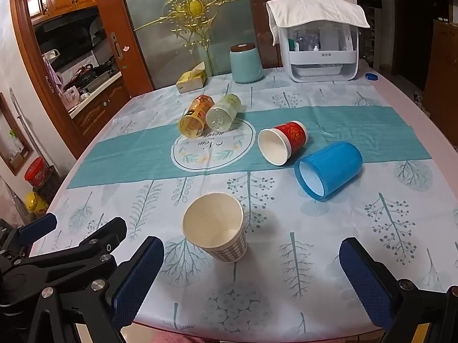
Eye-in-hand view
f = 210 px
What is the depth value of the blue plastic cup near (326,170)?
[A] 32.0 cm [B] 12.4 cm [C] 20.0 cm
[A]
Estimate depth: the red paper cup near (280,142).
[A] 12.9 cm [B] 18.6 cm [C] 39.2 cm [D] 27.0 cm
[C]
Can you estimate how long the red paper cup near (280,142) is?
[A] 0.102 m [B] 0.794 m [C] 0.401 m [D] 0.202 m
[A]
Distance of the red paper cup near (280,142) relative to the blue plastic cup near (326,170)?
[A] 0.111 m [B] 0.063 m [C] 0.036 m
[A]
